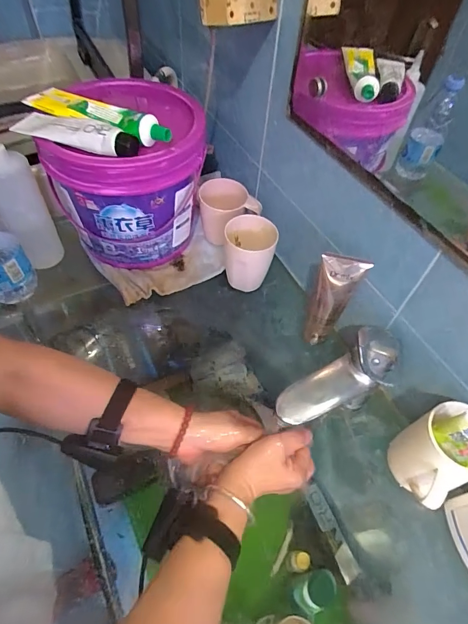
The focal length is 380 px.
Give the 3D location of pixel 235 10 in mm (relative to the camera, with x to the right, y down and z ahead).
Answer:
(2, -346, 430)

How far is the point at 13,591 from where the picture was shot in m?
0.273

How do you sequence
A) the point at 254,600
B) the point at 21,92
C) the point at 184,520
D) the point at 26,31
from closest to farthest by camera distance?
the point at 184,520
the point at 254,600
the point at 21,92
the point at 26,31

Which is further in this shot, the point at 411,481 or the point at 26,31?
the point at 26,31

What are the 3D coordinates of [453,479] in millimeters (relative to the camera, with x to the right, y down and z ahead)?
(236, 180, 403)

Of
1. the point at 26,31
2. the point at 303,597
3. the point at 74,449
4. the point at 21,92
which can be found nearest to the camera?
the point at 74,449

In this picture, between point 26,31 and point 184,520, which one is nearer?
point 184,520

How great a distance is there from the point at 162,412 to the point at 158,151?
1.054 feet

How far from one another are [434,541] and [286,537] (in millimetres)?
391

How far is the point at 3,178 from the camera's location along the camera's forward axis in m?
0.488

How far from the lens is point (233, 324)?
0.601 meters

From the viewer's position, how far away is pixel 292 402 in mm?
418

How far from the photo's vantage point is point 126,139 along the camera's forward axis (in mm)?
460

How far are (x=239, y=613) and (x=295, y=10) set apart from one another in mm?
936

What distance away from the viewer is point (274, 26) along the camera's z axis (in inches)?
19.70

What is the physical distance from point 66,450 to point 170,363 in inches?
12.41

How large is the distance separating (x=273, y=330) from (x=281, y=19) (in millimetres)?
417

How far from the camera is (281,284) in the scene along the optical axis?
0.643 meters

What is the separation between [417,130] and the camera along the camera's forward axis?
812 millimetres

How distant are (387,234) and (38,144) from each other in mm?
445

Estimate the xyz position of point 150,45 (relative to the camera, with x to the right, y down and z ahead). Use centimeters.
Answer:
(-21.2, -68.0, 95.6)

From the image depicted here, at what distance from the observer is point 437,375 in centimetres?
42.5

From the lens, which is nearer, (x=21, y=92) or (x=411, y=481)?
(x=411, y=481)
